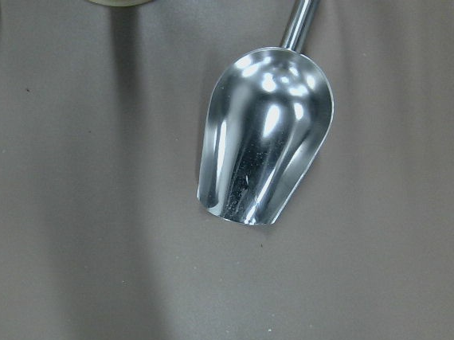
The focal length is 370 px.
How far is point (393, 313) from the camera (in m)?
0.342
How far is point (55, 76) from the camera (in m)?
0.325
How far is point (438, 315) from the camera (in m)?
0.342
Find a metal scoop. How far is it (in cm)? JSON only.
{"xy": [268, 119], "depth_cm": 29.9}
